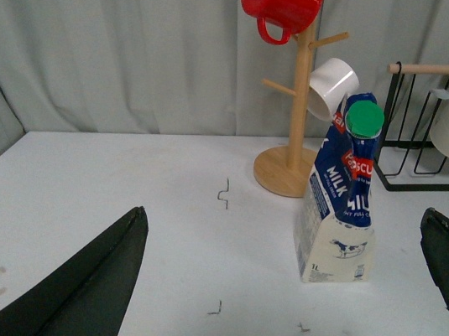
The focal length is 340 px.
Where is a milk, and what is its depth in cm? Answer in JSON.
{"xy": [341, 193], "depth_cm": 32.4}
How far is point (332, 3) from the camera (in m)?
0.48
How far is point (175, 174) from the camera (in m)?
0.54
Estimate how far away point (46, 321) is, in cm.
5.9
